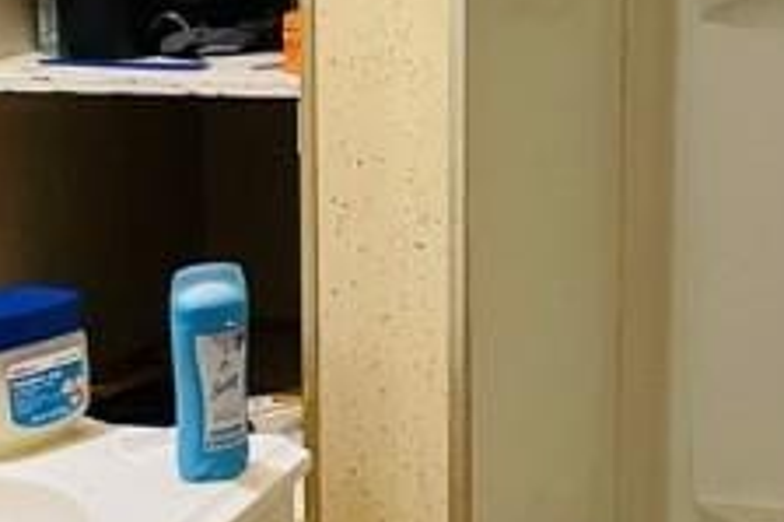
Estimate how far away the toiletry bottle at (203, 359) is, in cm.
134.9
